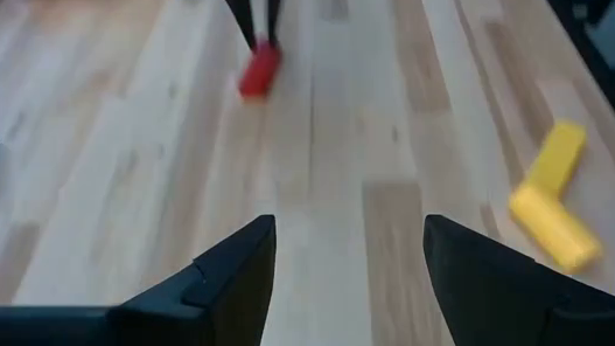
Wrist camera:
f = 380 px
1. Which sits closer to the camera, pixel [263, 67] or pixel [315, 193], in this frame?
pixel [315, 193]
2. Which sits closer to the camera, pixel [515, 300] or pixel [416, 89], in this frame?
pixel [515, 300]
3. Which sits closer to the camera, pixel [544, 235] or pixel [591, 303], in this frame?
pixel [591, 303]
